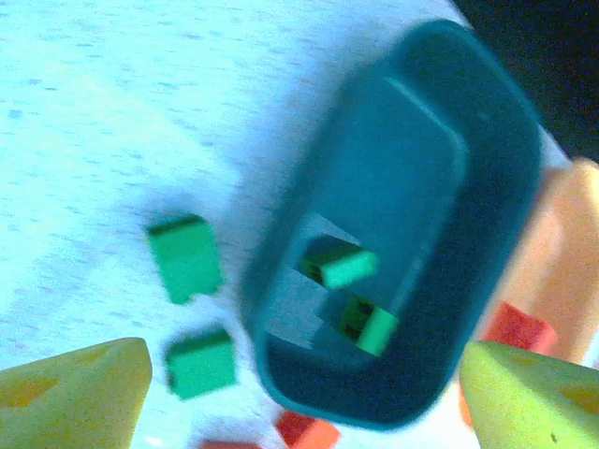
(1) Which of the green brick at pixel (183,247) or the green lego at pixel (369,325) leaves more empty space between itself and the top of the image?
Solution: The green lego
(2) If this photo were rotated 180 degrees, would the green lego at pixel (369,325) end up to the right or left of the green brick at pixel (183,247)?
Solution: Left
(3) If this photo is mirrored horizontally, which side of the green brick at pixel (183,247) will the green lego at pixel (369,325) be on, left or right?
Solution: Left
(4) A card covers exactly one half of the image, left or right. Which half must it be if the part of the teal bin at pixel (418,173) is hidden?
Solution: Right
